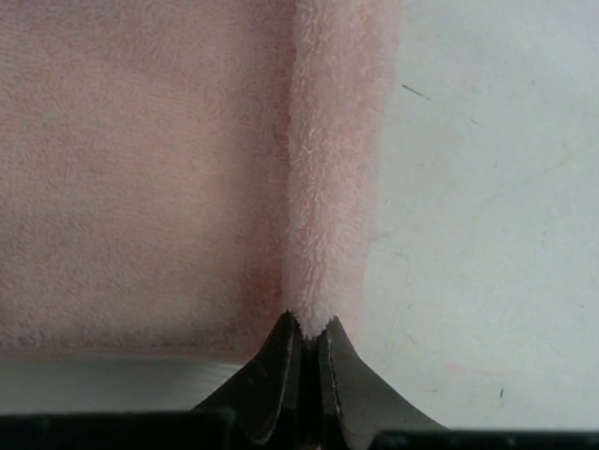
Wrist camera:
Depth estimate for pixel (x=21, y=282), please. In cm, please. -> 14.7 cm
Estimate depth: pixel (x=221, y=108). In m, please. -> 0.169 m
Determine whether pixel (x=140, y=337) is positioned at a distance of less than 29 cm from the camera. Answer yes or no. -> Yes
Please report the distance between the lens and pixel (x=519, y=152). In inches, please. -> 8.9 in
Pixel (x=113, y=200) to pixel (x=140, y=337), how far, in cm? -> 4.3 cm
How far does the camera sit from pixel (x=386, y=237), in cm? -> 19.8 cm
